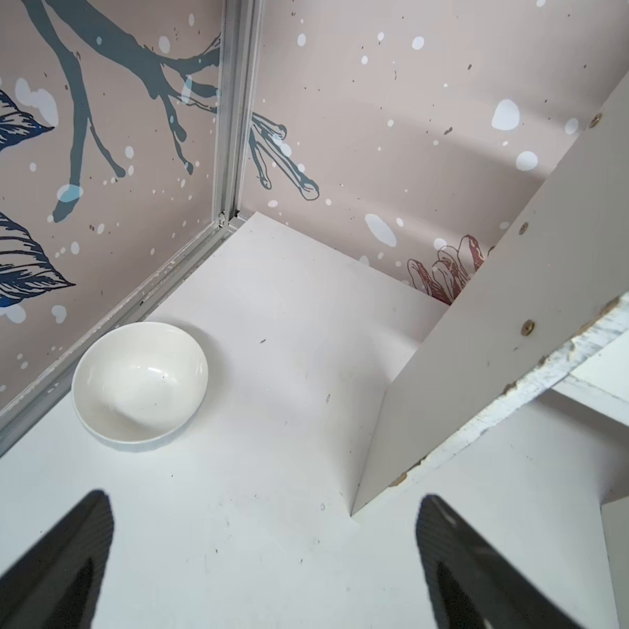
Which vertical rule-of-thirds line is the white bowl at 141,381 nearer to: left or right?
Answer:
left
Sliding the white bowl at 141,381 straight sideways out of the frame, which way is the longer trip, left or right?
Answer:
right
